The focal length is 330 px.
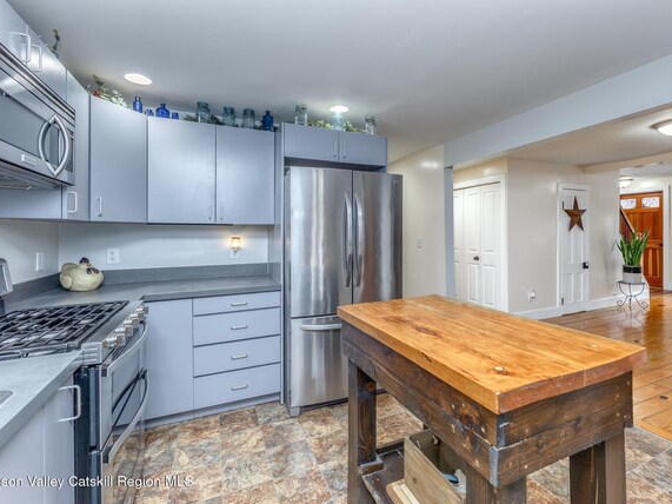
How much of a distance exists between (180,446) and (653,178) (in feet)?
30.4

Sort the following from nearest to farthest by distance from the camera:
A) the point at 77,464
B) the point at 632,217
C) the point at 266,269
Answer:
1. the point at 77,464
2. the point at 266,269
3. the point at 632,217

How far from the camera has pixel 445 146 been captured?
3824 millimetres

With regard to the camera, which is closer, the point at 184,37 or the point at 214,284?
the point at 184,37

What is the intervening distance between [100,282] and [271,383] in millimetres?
1420

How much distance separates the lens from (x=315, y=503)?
1.62 m

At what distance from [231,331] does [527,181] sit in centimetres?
436

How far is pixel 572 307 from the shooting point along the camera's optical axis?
16.4 feet

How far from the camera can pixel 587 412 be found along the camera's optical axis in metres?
0.82

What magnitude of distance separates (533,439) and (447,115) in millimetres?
2820

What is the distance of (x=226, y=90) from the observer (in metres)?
2.46

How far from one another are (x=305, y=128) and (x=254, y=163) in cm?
49

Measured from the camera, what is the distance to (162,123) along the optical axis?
2.45 meters

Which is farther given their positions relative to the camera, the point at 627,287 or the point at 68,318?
the point at 627,287

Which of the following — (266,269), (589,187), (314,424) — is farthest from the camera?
(589,187)

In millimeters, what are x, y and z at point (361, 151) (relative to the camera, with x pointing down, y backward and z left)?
(-861, -2846, -227)

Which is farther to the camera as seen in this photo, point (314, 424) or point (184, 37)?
point (314, 424)

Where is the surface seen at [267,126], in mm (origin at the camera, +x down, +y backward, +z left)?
(-1044, -2804, 561)

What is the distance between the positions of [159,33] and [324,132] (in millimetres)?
1241

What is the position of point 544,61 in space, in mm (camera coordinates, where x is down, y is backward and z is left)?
(-1191, -2036, -1308)

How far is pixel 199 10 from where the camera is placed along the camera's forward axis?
1.62 meters

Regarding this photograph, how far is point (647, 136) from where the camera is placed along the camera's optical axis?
11.3ft

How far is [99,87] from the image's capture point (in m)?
2.32
